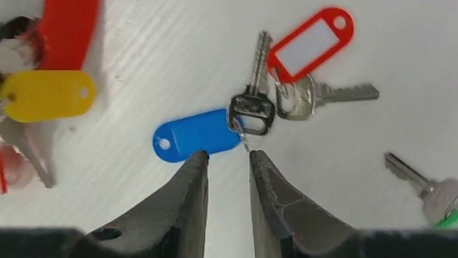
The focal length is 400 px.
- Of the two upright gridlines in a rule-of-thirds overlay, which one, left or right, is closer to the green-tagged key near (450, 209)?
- right
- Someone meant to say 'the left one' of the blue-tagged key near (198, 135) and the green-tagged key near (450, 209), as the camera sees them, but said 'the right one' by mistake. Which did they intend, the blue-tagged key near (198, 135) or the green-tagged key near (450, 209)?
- the blue-tagged key
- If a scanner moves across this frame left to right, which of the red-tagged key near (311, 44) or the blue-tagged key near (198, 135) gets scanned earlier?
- the blue-tagged key
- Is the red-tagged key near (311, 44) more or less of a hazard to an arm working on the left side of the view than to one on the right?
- less
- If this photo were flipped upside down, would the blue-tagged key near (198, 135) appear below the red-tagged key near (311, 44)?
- no
